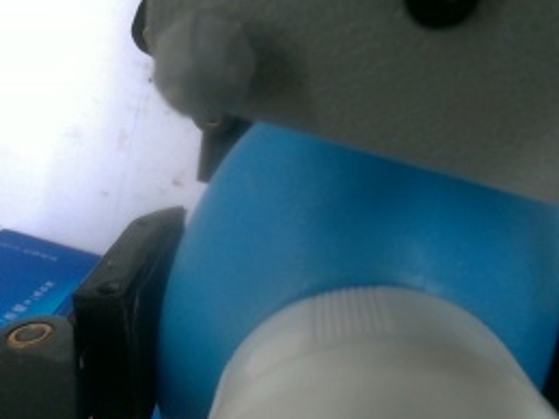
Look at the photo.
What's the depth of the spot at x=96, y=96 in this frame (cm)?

Approximately 33.8 cm.

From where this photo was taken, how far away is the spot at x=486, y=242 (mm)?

Approximately 67 mm.

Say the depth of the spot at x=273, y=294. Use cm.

Approximately 6.6 cm.

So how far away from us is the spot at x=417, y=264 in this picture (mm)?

Approximately 64 mm.

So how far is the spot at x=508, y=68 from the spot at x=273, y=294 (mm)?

Approximately 40 mm.

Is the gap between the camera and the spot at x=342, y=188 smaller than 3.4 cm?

No.

